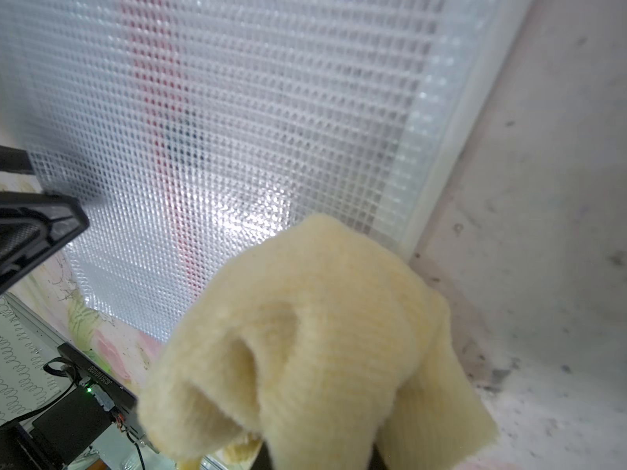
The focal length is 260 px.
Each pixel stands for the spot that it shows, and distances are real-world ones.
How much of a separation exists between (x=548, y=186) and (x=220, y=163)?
97 mm

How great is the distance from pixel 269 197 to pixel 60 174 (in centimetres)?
14.3

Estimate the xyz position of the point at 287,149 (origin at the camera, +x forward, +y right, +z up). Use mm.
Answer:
(85, -8, 26)

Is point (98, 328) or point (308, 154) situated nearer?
point (308, 154)

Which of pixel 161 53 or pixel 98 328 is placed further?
pixel 98 328

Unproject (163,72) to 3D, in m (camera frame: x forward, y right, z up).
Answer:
(0.092, -0.053, 0.054)

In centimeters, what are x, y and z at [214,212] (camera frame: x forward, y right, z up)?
(11.1, -4.2, 0.9)

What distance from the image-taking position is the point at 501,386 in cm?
8.6

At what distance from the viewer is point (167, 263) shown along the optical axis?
143 millimetres

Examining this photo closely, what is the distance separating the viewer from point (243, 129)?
3.47 inches

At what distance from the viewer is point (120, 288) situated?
184 millimetres

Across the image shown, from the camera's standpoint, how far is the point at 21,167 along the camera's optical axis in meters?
0.125

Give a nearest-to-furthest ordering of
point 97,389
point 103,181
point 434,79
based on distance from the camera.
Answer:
point 434,79
point 103,181
point 97,389

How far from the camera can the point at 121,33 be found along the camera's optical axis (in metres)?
0.094

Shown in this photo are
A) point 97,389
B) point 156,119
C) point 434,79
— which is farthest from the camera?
point 97,389

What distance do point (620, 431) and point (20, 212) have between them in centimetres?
20.8

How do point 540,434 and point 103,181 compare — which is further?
point 103,181

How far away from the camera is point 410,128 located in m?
0.067

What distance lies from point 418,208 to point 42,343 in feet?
2.108

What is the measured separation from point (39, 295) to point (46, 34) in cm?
36.7

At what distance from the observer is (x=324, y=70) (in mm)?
71

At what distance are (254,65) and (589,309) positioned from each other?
109 mm

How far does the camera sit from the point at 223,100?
0.087 m
